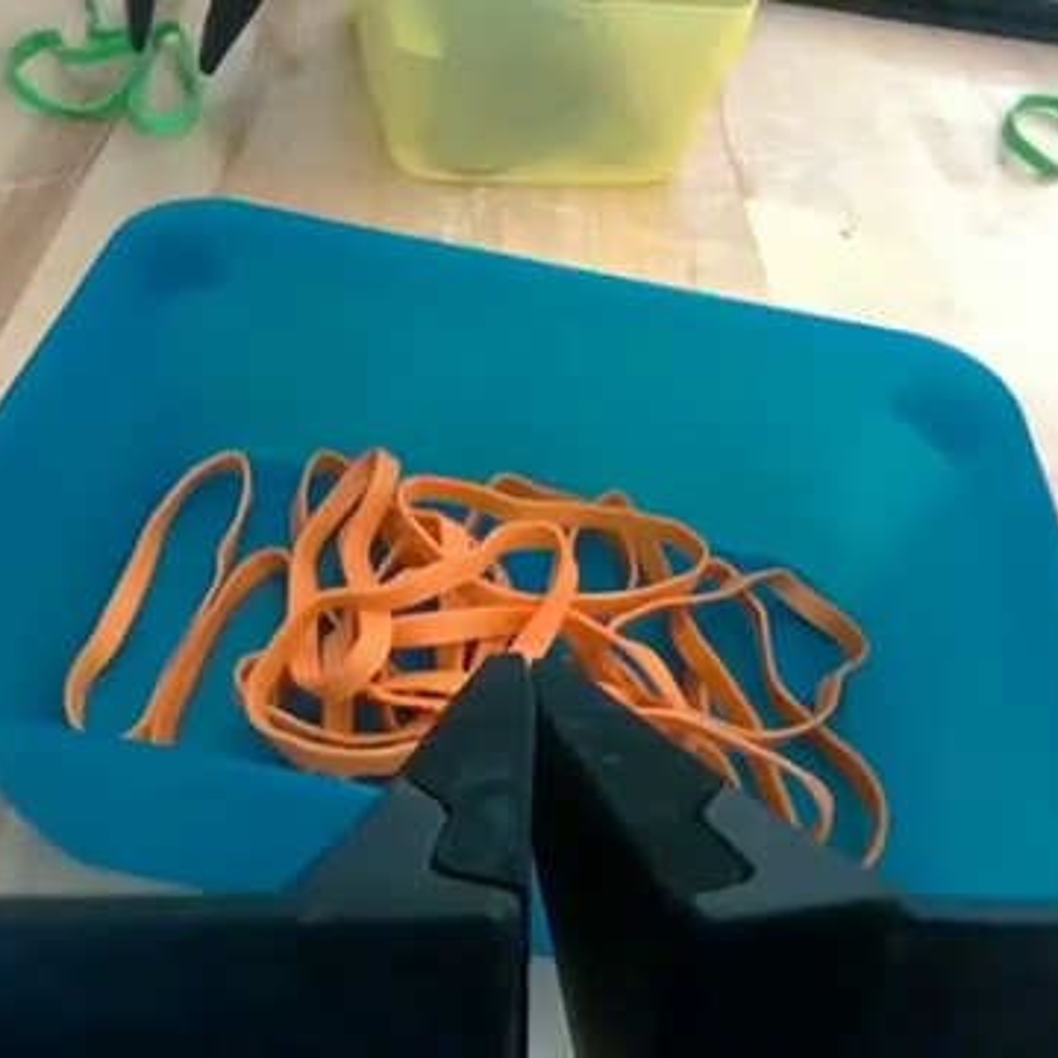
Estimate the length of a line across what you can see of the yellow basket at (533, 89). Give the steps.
Real size ≈ 12.1 cm
Edges: (371, 92), (715, 92)
Size in pixels = 715 − 371 = 344 px
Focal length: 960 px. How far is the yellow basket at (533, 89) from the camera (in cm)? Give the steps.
Depth = focal length × real size ÷ size in pixels = 960 × 12.1 ÷ 344 = 33.8 cm
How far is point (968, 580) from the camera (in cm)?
18.8
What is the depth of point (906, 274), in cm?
34.4
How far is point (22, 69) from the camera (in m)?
0.363
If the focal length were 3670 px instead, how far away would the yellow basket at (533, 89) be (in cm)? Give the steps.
Depth = focal length × real size ÷ size in pixels = 3670 × 12.1 ÷ 344 = 129.1 cm
